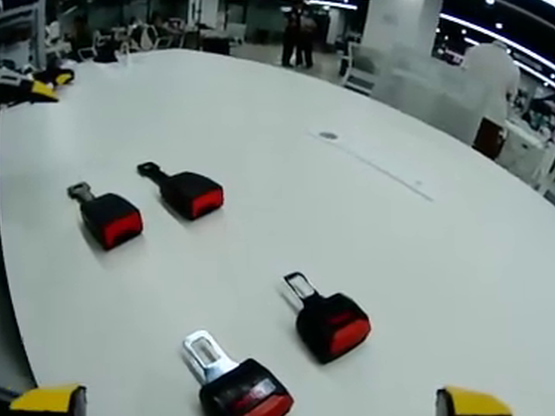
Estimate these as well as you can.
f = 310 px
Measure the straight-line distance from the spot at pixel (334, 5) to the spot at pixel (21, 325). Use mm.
6053 millimeters

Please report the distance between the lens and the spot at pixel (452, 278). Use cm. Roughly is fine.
33 centimeters

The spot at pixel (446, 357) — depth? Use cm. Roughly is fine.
24 centimeters

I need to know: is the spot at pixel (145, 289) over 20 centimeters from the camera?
yep

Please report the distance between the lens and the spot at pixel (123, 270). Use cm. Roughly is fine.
26 centimeters

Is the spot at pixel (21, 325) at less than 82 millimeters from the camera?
nope

